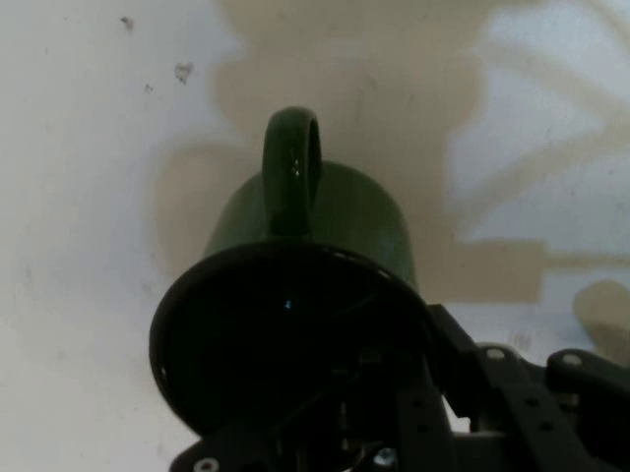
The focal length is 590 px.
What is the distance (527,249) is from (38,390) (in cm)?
25.3

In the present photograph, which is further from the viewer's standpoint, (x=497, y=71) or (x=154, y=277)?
(x=154, y=277)

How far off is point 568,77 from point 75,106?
0.194 m

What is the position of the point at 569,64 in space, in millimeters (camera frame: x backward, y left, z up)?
(-212, -90, 61)

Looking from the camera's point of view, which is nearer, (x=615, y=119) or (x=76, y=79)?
(x=615, y=119)

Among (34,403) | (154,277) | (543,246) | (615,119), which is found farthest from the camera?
(34,403)

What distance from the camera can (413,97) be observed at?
226mm

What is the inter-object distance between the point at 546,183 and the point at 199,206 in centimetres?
14.2

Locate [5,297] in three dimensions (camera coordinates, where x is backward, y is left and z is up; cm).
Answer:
(-29.6, 15.3, -3.1)

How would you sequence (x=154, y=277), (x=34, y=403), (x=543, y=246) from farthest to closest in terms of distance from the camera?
(x=34, y=403)
(x=154, y=277)
(x=543, y=246)

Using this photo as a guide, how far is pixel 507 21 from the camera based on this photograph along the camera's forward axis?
8.30 inches

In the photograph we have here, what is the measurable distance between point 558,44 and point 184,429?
24.7 cm

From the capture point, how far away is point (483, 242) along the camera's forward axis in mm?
242

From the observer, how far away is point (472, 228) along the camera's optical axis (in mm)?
241

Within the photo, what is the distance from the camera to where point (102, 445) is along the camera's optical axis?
0.322 meters

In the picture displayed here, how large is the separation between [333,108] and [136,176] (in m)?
0.092

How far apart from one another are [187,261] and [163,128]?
6.1 centimetres

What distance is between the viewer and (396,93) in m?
0.227

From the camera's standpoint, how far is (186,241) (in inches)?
10.50

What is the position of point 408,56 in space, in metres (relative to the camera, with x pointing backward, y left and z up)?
(-0.221, -0.034, 0.066)

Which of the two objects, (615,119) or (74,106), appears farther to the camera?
(74,106)

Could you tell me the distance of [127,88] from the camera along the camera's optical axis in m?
0.245

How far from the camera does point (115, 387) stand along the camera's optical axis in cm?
30.6
